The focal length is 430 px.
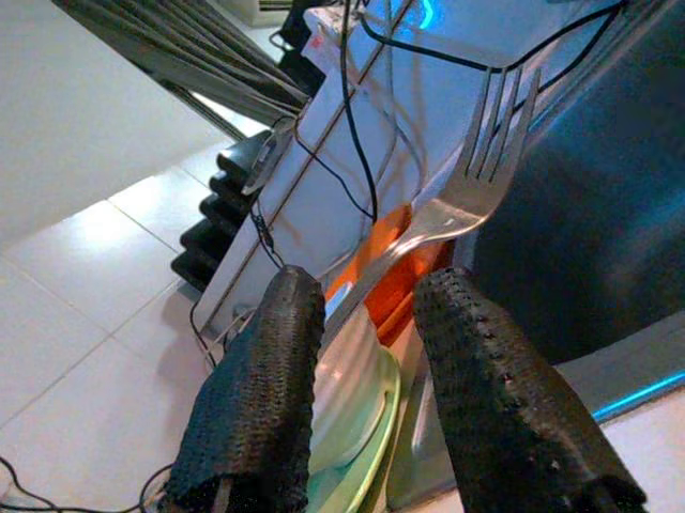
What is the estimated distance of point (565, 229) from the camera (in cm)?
43.7

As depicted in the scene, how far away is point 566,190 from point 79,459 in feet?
2.846

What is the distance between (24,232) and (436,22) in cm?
95.2

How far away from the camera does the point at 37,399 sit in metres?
0.769

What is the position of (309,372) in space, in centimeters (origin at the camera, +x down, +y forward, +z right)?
(2.1, 7.3, -0.6)

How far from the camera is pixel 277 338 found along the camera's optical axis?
0.072 m

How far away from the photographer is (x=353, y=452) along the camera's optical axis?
0.878ft

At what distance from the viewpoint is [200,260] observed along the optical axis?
90.7 cm

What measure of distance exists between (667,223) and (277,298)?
46.8 centimetres

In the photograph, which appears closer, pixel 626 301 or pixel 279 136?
pixel 626 301

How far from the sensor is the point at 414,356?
1.042 feet

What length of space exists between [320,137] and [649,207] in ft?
1.314

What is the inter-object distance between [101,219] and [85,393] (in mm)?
432

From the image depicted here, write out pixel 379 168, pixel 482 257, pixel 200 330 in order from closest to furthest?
pixel 482 257, pixel 379 168, pixel 200 330

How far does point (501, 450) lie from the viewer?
2.41 inches

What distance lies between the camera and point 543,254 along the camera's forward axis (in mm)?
418

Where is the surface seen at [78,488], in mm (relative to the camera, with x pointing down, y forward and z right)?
(404, 719, -444)

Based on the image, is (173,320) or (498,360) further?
(173,320)

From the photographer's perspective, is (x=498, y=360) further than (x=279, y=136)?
No

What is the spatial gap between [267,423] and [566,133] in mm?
464

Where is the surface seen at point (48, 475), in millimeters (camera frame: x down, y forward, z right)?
(377, 713, -490)

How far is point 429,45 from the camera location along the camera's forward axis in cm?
49.4

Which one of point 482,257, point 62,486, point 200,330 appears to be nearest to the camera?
point 482,257
